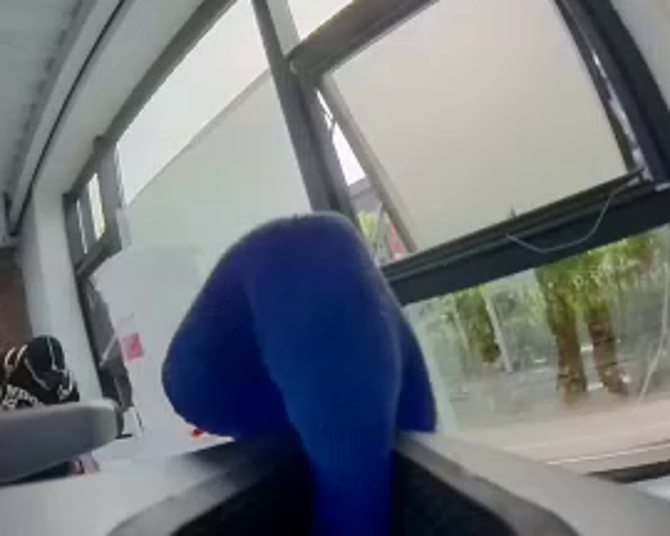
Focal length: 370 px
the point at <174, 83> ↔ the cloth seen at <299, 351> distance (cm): 204.4
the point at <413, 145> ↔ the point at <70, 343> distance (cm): 275.0
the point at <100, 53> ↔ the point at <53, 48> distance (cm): 43.5
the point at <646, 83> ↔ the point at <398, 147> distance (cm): 70.9
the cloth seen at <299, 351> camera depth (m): 0.096
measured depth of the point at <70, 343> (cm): 246.3
